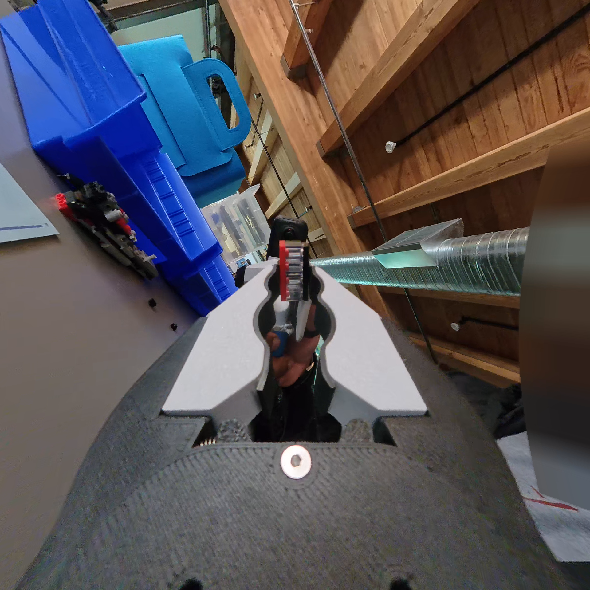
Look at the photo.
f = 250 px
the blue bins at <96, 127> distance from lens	199 millimeters
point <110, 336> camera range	166 millimeters
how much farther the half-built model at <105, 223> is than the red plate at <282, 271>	78 millimeters
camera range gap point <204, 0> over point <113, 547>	3745 millimeters
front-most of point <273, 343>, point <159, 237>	point <273, 343>
